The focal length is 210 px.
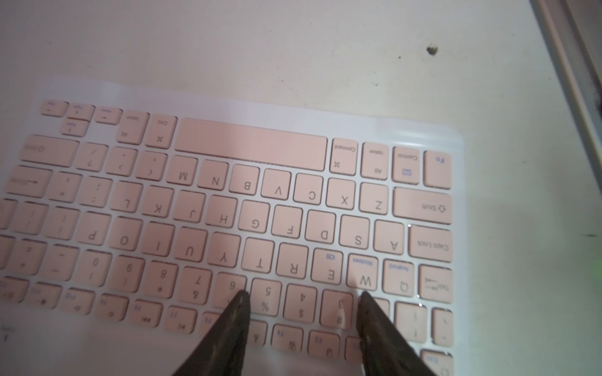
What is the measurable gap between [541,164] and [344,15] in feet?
0.459

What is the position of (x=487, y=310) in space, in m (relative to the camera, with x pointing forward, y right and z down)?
(0.098, 0.087, 0.055)

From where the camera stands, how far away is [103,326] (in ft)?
0.318

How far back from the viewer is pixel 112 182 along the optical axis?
110 mm

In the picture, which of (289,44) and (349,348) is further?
(289,44)

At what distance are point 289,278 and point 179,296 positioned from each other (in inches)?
2.06

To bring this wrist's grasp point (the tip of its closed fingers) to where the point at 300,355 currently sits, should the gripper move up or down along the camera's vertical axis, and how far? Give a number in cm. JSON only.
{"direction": "down", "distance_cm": 2.1}

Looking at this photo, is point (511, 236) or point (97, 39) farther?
point (97, 39)

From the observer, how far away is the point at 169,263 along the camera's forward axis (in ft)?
0.333

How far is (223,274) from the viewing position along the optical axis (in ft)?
0.329

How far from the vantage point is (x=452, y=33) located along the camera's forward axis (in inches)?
5.24

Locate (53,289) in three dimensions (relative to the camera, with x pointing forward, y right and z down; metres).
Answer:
(0.101, -0.120, 0.047)

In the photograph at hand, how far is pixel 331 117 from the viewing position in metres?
0.118

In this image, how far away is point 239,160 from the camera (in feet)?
0.369

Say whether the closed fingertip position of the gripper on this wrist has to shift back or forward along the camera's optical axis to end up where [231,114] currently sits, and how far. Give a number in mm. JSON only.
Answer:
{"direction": "forward", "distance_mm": 23}

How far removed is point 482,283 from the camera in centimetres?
10.0

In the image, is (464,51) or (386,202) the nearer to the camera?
(386,202)

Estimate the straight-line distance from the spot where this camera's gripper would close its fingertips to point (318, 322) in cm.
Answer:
1.1

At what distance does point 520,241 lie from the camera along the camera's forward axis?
104 mm

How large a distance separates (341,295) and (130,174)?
12.2cm

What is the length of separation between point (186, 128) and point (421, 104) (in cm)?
13.3

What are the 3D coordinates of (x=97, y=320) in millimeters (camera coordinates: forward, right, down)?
(98, -95, 59)

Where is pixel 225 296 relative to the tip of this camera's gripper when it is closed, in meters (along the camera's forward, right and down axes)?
(0.003, -0.036, -0.001)

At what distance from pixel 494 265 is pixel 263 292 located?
11.2 cm

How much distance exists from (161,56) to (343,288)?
6.34 inches
